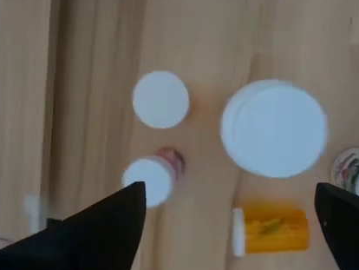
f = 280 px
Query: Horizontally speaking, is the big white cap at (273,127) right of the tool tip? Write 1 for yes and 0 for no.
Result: 1
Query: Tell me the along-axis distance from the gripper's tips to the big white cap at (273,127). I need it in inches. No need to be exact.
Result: For the fingertips to be even with the big white cap at (273,127), the arm must advance 2 inches.
